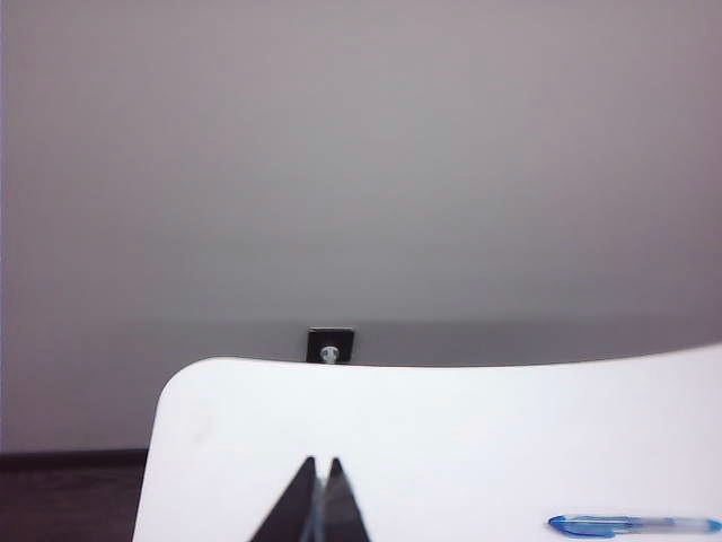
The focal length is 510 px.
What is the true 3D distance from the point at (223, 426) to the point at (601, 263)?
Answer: It's about 73.2cm.
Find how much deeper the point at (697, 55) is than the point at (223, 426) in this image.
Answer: About 26.9cm further away.
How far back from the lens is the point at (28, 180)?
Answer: I'd estimate 68.1cm.
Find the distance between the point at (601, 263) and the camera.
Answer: The point at (601, 263) sits about 91.3cm away.
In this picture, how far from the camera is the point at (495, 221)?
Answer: About 82.3cm.
